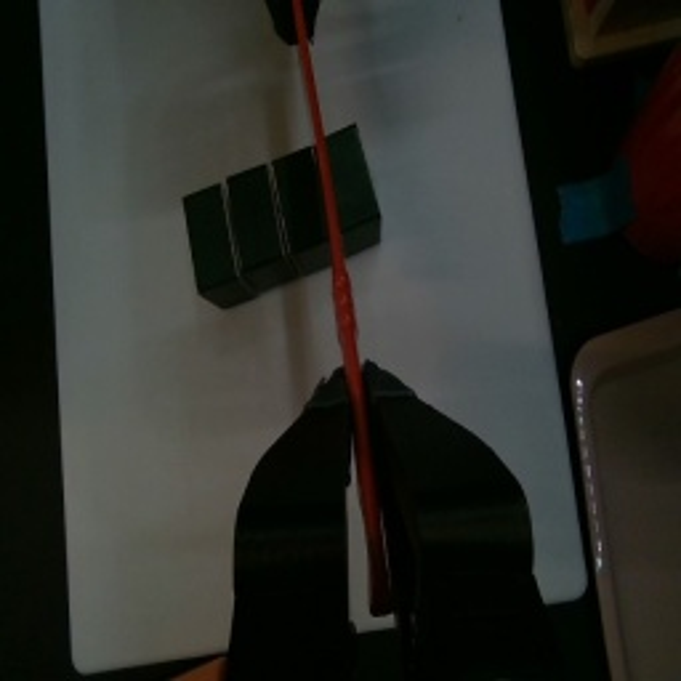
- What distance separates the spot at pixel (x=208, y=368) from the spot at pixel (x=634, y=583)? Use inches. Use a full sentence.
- The Euclidean distance from the spot at pixel (x=208, y=368) to the spot at pixel (x=634, y=583) measures 9.2 in.
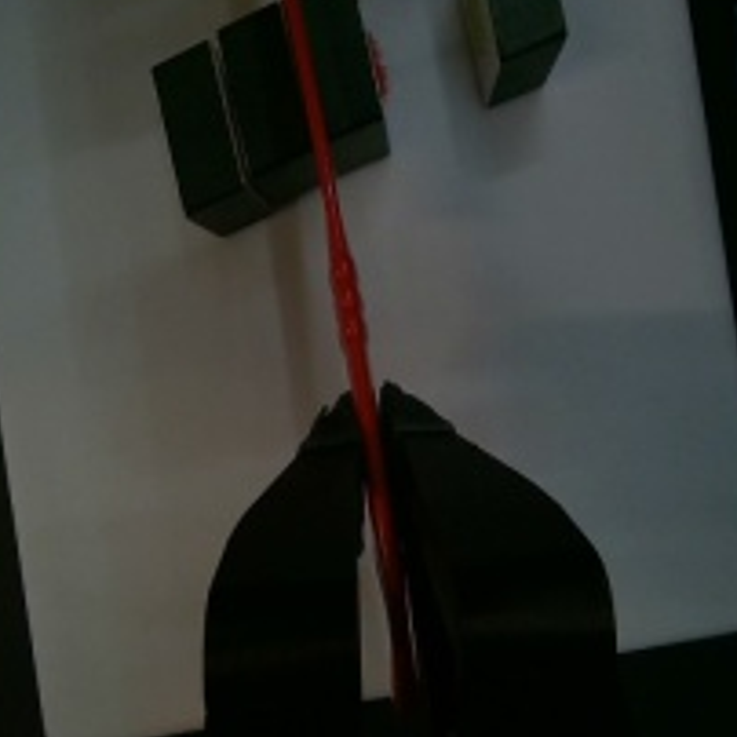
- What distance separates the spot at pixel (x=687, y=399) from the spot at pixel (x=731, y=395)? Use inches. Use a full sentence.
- The Euclidean distance from the spot at pixel (x=687, y=399) to the spot at pixel (x=731, y=395) measures 0.6 in.
